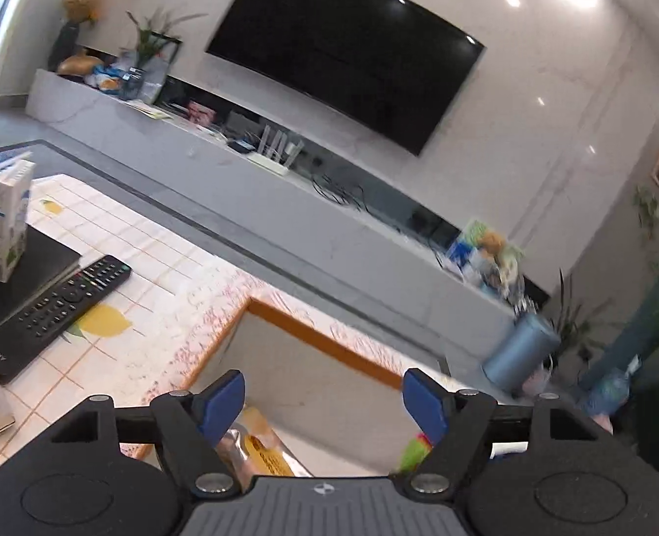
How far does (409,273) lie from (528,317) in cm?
63.9

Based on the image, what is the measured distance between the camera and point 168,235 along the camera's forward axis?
521 millimetres

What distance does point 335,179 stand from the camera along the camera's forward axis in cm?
181.4

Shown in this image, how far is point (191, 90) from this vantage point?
66.25 inches

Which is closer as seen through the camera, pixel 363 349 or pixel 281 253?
pixel 363 349

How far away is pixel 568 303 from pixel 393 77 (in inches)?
64.71

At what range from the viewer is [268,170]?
1585 mm

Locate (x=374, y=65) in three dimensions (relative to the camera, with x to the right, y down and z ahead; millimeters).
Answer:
(204, -920, 1491)

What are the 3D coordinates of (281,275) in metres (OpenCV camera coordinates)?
(-0.196, 0.028, 1.498)

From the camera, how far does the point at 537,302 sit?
6.366 ft

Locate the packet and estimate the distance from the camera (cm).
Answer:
(263, 452), 25.7 cm

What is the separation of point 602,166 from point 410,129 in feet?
3.813

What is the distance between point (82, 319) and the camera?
30.4cm

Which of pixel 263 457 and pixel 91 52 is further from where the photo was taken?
pixel 91 52

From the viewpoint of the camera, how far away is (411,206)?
1.830 metres

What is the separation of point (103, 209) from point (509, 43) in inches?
74.29

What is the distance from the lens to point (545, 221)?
1.762 m
